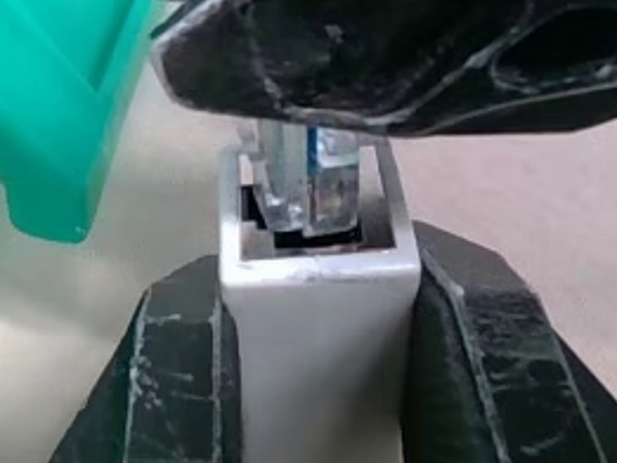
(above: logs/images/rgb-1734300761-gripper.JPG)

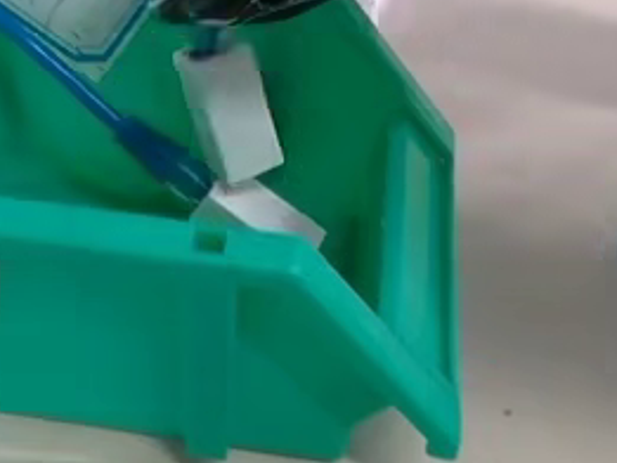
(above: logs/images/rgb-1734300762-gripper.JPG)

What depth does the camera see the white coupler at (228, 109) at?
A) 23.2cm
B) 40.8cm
A

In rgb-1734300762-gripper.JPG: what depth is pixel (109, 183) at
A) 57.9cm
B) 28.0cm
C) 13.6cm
B

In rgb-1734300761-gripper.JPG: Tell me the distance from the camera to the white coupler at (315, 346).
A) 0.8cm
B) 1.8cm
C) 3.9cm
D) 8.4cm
D

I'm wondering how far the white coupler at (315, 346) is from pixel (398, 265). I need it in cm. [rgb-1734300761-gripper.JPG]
1.1cm.

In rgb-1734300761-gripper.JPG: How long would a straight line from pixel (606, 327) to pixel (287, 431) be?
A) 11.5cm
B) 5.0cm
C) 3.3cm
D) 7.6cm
B

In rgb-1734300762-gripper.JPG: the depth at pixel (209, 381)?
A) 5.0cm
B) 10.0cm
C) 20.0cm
C

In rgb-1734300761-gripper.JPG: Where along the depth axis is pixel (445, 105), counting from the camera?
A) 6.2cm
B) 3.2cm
A

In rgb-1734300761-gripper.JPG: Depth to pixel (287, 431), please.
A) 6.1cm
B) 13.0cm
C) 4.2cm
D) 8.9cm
D

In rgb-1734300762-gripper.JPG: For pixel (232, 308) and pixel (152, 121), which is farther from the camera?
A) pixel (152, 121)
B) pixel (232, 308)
A

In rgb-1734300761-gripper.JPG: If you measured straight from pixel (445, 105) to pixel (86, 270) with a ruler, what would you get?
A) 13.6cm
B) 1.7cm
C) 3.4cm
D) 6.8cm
D

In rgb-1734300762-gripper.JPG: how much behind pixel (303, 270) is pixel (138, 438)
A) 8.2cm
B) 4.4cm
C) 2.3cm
B

